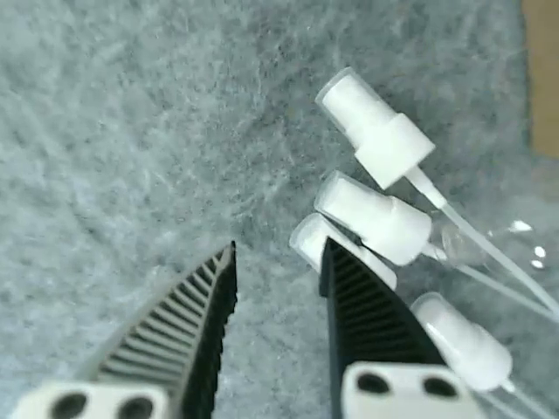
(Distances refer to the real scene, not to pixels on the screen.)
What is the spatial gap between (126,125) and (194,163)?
0.090 feet

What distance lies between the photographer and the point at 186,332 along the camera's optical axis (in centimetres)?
9.2

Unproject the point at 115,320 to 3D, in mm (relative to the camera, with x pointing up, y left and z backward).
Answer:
(-48, 66, -168)

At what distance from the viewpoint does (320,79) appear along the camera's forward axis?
13.9cm

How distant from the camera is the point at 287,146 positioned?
14.6 cm

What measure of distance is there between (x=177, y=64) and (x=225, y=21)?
2.2cm

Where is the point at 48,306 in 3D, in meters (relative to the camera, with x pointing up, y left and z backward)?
(-0.041, 0.094, -0.167)

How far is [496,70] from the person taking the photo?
0.457 feet

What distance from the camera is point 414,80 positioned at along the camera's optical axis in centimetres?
14.0

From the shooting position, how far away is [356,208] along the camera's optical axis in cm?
13.5

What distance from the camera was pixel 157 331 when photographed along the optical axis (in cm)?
9.3

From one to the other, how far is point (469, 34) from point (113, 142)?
0.426 ft

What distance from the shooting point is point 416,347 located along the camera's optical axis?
85mm

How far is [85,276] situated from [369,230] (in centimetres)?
11.5

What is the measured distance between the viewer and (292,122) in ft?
0.470

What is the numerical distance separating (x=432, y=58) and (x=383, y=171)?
1.71 inches

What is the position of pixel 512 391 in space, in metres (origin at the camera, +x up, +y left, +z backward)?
(-0.082, -0.107, -0.177)

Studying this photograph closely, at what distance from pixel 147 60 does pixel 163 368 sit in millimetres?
102
